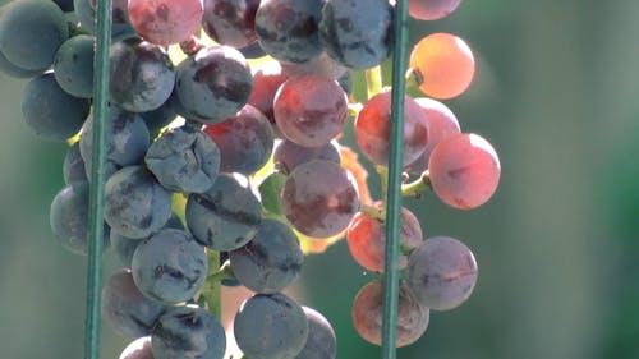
**Estimate the distance between the camera and the dark purple grape at (320,198).**
Relative to the camera, the dark purple grape at (320,198) sits at a depth of 409 mm.

**I need to know: is the point at (203,10) over 700 mm from the camera? (yes/no)**
no

**In this picture, how far from the camera is the single round grape at (375,309)?**
Seen from the camera, the single round grape at (375,309) lies at a depth of 424 mm.

**The point at (125,3) closer than 800 mm to the lens? (yes/no)**
yes

**Tell me the distance from the viewpoint to the point at (325,0).**
Measured from the camera, the point at (325,0) is 400 mm away.

